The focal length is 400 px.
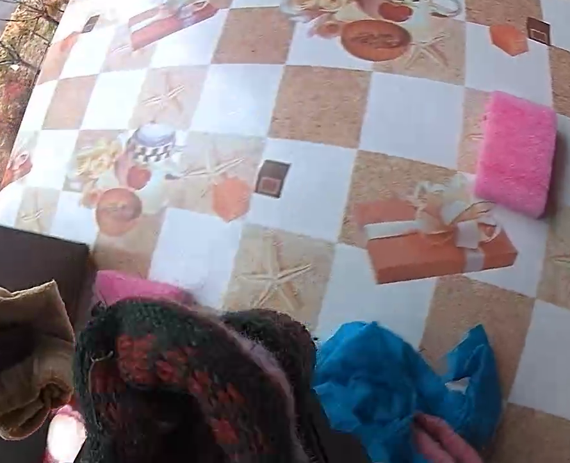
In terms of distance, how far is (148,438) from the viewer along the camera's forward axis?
0.06 m

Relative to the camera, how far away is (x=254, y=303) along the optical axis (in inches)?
10.08

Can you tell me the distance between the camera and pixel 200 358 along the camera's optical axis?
58 mm

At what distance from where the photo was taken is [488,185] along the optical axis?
209 mm

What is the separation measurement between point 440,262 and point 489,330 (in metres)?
0.05

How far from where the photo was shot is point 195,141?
0.970 ft

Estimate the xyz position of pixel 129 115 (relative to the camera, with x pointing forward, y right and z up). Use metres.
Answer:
(0.324, -0.134, 0.108)

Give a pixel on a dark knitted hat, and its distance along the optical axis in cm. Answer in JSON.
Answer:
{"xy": [200, 437], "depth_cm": 6.4}

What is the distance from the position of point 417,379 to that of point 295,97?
20.3 centimetres

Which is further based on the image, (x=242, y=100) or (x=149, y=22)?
(x=149, y=22)

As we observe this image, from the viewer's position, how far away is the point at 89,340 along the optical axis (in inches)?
2.58

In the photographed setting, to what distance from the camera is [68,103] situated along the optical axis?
0.36 meters

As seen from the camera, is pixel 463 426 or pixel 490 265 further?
pixel 490 265

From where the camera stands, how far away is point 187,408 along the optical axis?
63 millimetres

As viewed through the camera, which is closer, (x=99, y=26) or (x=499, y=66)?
(x=499, y=66)

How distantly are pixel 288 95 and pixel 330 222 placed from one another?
0.10 m

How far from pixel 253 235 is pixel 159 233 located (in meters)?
0.08

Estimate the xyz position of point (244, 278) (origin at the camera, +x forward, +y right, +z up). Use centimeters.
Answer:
(26.1, -2.7, -3.2)
